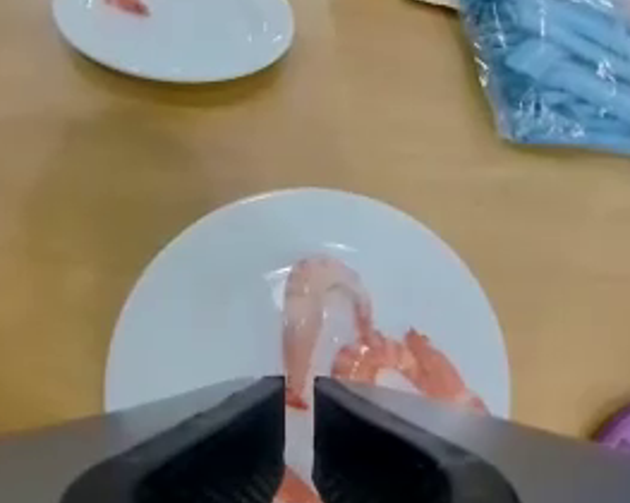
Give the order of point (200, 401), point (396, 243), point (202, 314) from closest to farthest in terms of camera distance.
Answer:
1. point (200, 401)
2. point (202, 314)
3. point (396, 243)

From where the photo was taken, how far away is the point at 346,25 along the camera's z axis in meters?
0.21

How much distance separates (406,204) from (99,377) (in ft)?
0.50

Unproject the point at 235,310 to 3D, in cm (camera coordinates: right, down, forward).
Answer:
(-3.0, 2.3, 13.9)

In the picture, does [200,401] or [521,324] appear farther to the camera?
[521,324]

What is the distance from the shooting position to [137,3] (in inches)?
7.22

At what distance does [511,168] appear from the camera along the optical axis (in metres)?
0.19

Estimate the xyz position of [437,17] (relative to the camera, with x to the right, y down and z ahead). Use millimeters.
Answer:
(94, -173, 230)

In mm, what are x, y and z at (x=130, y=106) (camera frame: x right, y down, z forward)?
(-97, -74, 166)

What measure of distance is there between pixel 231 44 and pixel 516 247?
0.19 m

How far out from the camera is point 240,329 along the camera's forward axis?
0.452 feet

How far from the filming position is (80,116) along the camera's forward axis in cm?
16.0

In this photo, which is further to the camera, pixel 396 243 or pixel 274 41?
pixel 274 41

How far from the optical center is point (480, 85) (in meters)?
0.21

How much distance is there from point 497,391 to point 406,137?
0.13 meters

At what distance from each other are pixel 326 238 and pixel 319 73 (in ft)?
0.34

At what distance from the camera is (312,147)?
17.4 cm

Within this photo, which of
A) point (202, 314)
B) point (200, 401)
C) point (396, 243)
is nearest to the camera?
point (200, 401)

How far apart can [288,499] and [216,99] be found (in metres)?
0.18

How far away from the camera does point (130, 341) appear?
12.3cm

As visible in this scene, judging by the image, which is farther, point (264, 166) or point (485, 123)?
point (485, 123)

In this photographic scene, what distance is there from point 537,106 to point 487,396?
0.16m

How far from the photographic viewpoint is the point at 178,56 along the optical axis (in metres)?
0.17
